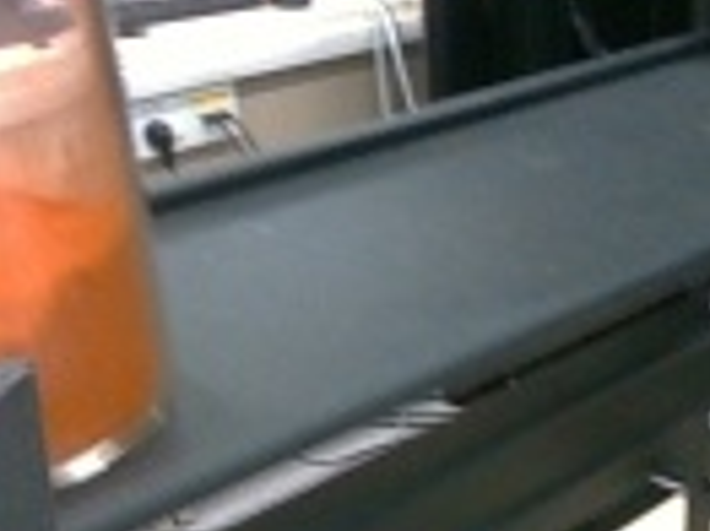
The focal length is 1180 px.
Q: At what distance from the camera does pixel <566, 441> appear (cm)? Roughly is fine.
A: That's 38 centimetres.
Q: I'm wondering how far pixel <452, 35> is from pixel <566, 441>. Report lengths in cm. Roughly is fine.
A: It's about 105 centimetres.
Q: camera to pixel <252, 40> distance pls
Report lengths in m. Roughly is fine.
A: Maybe 1.69 metres.
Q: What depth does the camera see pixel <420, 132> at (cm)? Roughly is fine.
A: 34 centimetres, roughly.
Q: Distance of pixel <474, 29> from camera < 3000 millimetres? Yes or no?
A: yes
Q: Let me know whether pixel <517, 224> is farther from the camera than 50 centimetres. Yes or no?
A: no
